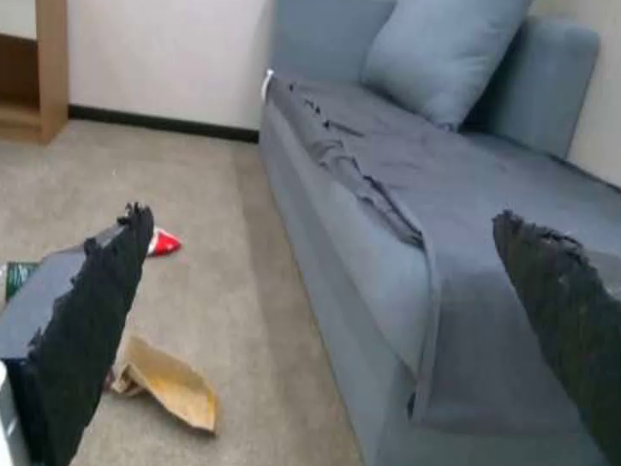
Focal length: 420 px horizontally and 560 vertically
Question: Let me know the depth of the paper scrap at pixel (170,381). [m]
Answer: around 0.678 m

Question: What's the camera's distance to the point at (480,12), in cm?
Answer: around 125.6 cm

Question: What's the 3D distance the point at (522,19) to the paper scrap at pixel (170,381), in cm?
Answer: around 121.7 cm

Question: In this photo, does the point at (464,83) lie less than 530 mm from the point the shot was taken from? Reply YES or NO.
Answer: NO

